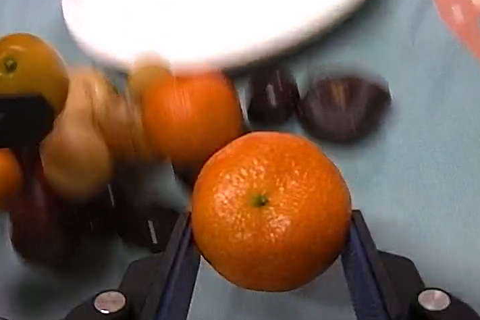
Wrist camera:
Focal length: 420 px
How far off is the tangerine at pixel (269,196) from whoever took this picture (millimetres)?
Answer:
101mm
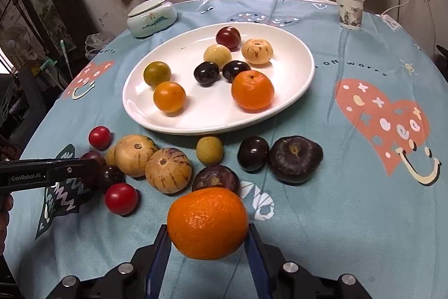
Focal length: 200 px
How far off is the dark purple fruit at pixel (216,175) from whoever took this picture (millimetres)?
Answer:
166mm
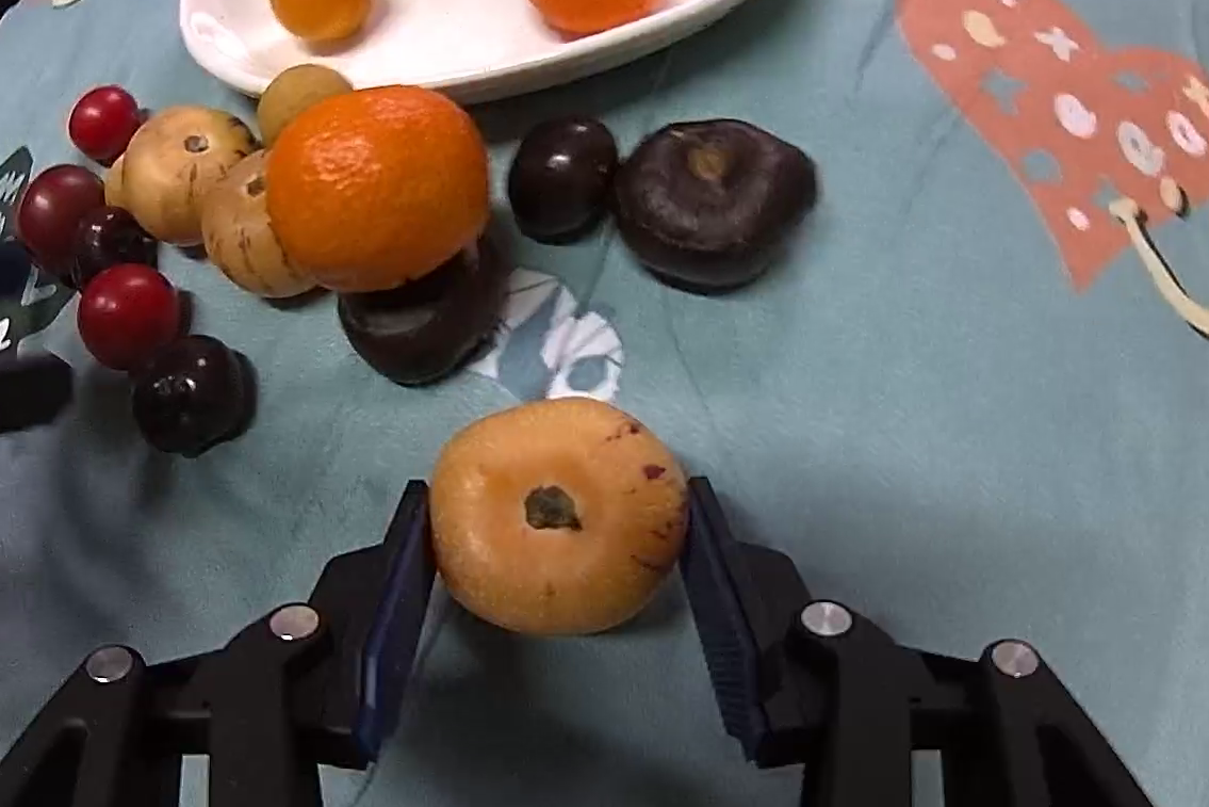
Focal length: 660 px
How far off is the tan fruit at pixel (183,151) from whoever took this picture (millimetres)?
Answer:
164mm
